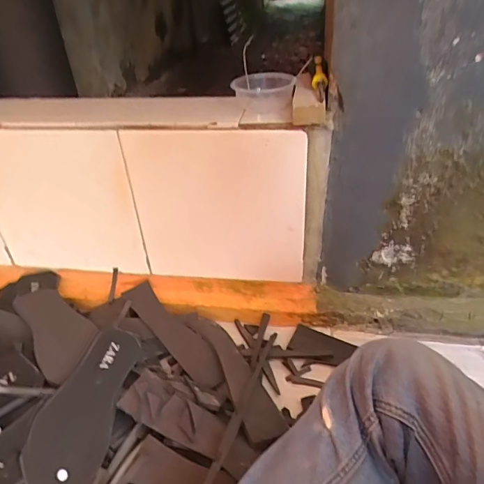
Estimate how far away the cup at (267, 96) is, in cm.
68.7
